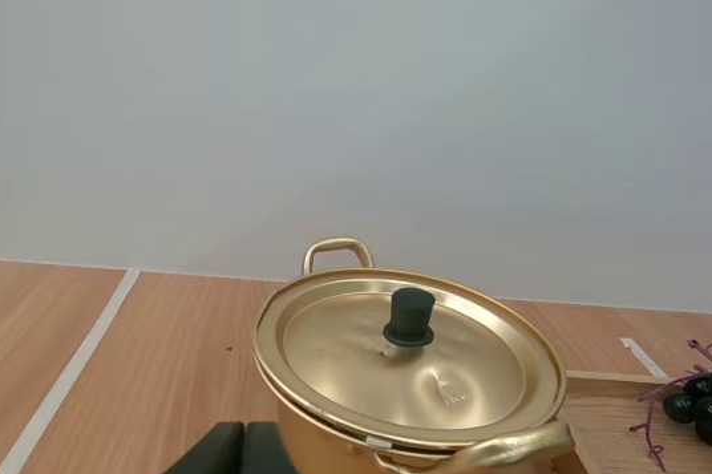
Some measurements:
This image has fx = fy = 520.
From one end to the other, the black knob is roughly 0.03m.
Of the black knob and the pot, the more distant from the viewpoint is the black knob.
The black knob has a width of 0.02m.
